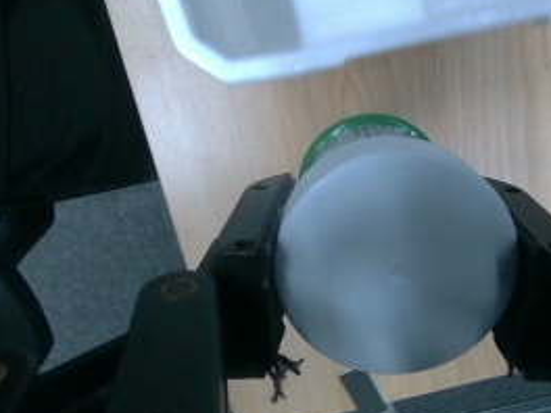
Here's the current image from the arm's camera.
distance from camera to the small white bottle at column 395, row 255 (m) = 0.076
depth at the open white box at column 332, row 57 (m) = 0.268
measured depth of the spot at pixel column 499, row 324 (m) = 0.082
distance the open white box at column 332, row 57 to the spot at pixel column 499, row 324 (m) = 0.217
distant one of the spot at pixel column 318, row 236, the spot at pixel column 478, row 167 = spot at pixel column 478, row 167
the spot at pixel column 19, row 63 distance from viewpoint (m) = 0.304
